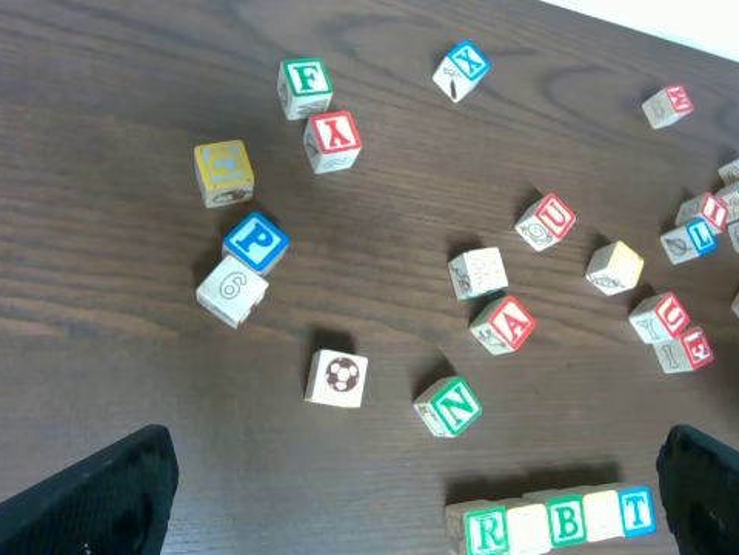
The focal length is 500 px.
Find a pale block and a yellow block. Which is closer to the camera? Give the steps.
Pale block: at (613, 272), depth ≈ 40.6 cm
Yellow block: at (222, 164), depth ≈ 31.1 cm
Comparison: 31.1 < 40.6
Closer to the camera: yellow block
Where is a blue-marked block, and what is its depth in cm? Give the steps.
Position in the image: (257, 244)
Endpoints: (236, 227), (278, 261)
Span in pixels = √((278 - 236)² + (261 - 227)²) = 54 px
True span ≈ 3.3 cm
Distance = focal length · true span / span in pixels = 500 · 3.3 / 54 = 30.6 cm
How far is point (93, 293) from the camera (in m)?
0.294
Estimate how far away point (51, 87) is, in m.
0.316
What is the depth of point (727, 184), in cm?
52.9
